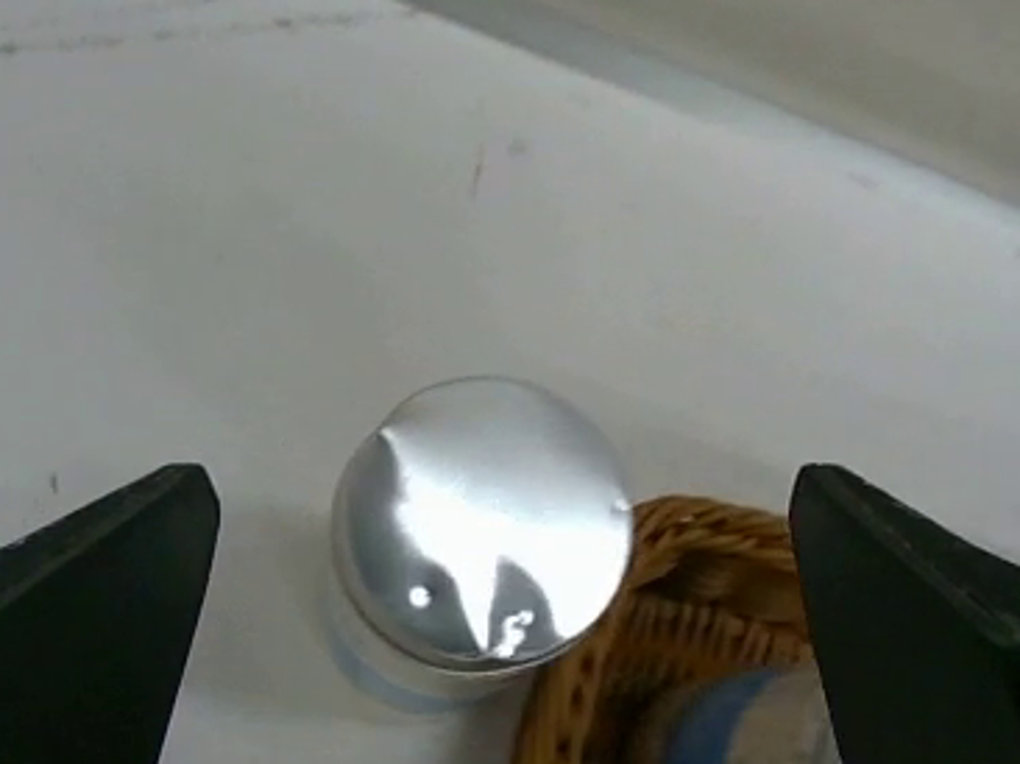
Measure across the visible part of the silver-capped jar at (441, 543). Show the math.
Actual span ≈ 5.7 cm
Opposite edges: (333, 543), (628, 543)
Span in the image = 628 − 333 = 295 px
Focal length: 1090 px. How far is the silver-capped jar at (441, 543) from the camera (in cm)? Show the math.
Distance from the camera = focal length × actual span ÷ span in the image = 1090 × 5.7 ÷ 295 = 21.1 cm
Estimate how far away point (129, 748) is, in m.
0.12
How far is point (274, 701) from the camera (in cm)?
32.9
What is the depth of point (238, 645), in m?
0.33
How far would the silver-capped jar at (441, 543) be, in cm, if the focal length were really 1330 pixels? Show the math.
Distance from the camera = focal length × actual span ÷ span in the image = 1330 × 5.7 ÷ 295 = 25.7 cm
